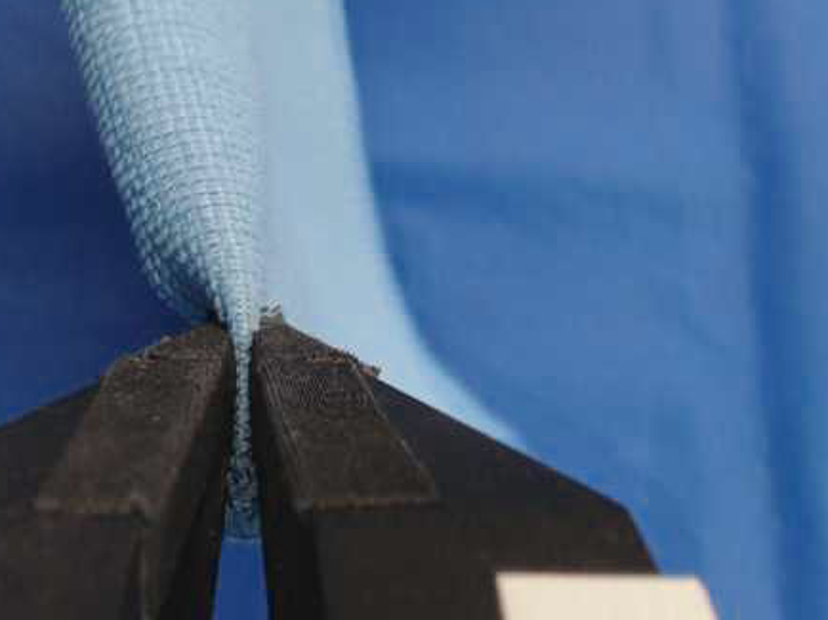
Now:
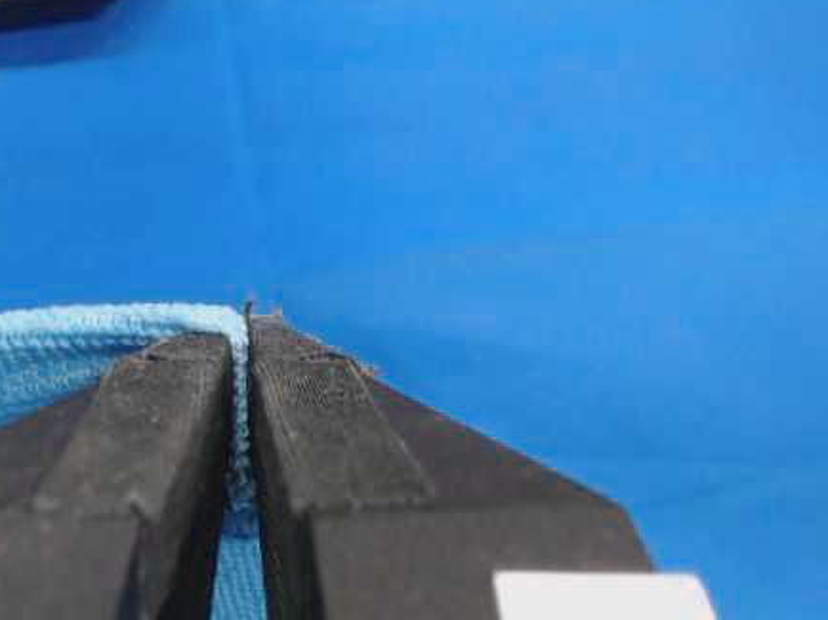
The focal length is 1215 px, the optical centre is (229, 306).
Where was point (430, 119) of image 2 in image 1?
out of view
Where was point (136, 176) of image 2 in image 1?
out of view
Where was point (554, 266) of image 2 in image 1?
out of view
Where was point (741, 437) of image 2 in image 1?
out of view
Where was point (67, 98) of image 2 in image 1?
out of view
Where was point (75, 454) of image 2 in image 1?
on the gripper
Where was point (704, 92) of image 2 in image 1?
out of view
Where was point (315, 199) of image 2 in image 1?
out of view
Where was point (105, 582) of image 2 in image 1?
on the gripper
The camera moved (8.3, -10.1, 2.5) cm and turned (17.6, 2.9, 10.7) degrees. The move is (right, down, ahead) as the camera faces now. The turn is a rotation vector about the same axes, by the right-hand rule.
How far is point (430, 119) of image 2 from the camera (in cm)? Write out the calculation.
Same point in image 1: out of view, so can't triangulate
Depth ≈ 41.3 cm
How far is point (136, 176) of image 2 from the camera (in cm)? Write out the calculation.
Same point in image 1: out of view, so can't triangulate
Depth ≈ 40.9 cm
